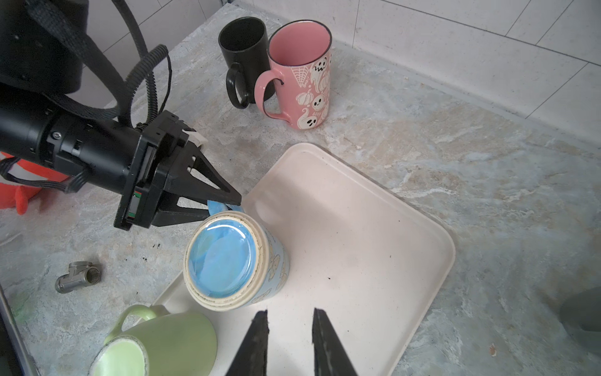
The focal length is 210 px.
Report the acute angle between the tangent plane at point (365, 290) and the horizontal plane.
1°.

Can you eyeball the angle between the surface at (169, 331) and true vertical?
7°.

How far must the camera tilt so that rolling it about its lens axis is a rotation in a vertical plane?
63°.

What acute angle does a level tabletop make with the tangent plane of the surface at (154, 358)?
79°.

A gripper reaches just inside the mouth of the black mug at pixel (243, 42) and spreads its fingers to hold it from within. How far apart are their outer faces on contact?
7.5 centimeters.

